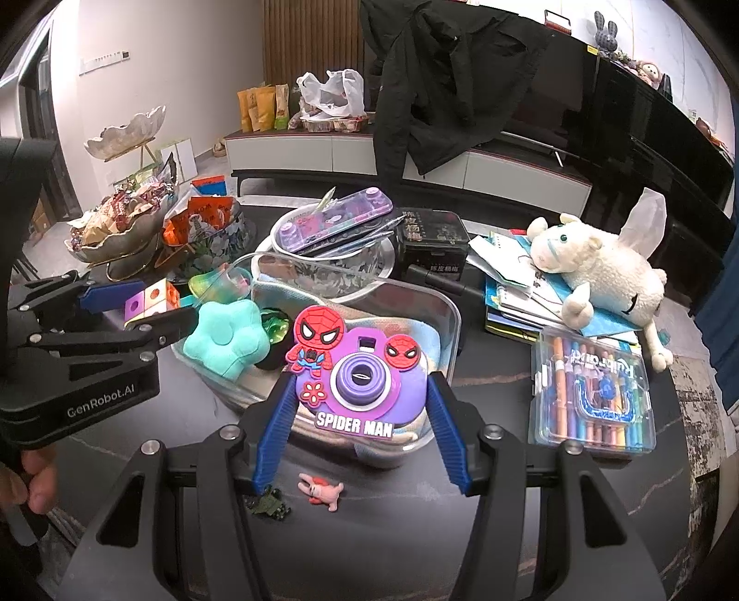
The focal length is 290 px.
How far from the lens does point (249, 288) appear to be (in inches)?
12.26

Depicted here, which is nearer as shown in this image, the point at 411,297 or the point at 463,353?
the point at 411,297

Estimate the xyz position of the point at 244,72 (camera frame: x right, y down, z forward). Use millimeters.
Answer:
(-1147, -2227, 1922)

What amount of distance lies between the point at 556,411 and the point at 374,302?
0.226 meters

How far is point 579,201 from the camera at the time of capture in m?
1.020

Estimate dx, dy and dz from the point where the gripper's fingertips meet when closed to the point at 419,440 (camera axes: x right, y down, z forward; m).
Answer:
(0.035, 0.050, 0.030)

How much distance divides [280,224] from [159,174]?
1.125 ft

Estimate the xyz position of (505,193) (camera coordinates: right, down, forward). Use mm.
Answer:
(674, -504, 1142)

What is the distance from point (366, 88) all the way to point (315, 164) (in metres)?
0.501

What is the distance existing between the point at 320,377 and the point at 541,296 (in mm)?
344

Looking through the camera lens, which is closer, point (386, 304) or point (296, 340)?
point (296, 340)

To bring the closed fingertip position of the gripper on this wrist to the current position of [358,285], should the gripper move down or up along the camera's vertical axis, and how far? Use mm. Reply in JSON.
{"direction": "up", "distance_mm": 53}

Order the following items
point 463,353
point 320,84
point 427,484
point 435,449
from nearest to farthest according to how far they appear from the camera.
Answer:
point 427,484 → point 435,449 → point 463,353 → point 320,84

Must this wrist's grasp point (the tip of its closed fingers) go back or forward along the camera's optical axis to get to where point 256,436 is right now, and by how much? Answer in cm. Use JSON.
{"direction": "back", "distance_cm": 5.5}

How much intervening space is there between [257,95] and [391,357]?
1.593m

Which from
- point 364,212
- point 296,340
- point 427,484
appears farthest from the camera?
point 364,212

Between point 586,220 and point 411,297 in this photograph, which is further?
point 586,220

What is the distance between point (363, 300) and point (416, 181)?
3.673 feet

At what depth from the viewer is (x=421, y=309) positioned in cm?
26.8

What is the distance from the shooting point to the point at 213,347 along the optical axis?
21.9cm

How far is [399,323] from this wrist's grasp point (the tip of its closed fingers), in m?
0.154

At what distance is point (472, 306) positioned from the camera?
315 mm

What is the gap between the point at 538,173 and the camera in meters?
1.011

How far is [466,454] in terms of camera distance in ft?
0.224

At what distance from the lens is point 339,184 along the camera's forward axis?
1.371 metres

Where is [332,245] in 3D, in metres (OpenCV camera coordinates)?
(-0.036, -0.068, 0.345)

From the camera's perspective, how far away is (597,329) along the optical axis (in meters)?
0.286
